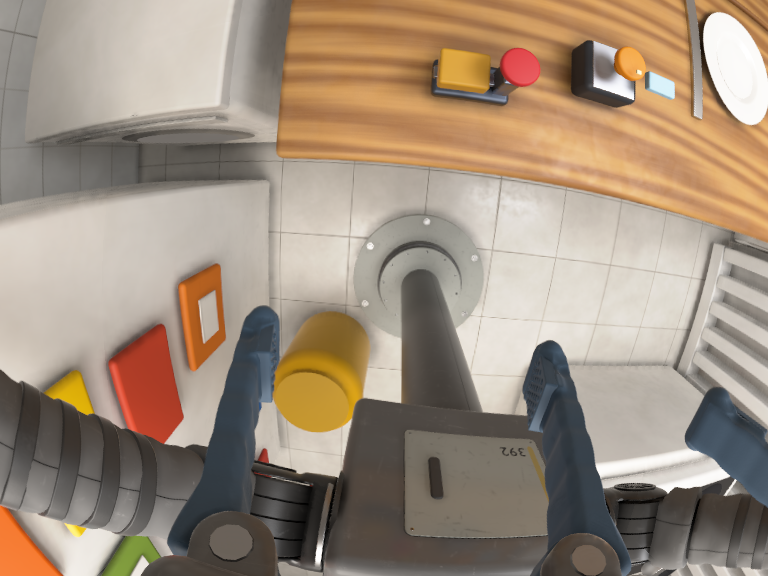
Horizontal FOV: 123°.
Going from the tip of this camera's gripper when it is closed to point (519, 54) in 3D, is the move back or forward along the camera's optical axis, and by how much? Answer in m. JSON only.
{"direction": "forward", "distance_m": 0.181}

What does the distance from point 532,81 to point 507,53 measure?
0.046 meters

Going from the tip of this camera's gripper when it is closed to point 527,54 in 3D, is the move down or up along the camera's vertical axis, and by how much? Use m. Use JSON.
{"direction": "up", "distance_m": 0.320}

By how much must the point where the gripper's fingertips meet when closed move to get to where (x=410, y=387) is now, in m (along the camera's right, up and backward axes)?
(0.038, -0.151, -0.470)

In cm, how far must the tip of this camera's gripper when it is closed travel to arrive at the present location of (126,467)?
22.2

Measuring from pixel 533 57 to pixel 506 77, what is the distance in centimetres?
4.7

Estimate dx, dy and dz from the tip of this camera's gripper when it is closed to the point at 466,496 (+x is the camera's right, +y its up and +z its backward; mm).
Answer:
(76, -188, -154)

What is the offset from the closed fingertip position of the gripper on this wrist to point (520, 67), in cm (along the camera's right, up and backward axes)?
(15.6, 30.2, -18.7)

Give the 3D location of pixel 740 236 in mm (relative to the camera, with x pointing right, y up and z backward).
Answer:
(1991, 288, -1282)

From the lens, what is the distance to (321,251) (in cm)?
148.9

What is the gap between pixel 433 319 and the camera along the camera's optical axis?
88.0 centimetres

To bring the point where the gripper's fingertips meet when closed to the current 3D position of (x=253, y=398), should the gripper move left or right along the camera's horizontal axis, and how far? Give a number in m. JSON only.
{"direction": "left", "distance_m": 0.056}

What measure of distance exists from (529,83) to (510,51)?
4.7 centimetres

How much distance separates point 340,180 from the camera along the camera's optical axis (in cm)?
139.6

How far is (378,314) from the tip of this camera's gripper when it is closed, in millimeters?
1343

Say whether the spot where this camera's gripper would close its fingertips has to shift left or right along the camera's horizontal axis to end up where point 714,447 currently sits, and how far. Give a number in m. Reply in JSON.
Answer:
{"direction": "right", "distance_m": 0.143}

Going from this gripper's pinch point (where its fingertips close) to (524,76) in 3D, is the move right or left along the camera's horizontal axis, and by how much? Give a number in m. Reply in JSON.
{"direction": "right", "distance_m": 0.161}

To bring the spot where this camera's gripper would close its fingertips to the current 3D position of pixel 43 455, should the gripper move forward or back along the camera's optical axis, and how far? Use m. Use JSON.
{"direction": "back", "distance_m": 0.040}

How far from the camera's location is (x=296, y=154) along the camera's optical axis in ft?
1.744

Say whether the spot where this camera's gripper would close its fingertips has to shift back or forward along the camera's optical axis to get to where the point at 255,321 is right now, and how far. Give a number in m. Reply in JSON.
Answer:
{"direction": "back", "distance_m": 0.019}
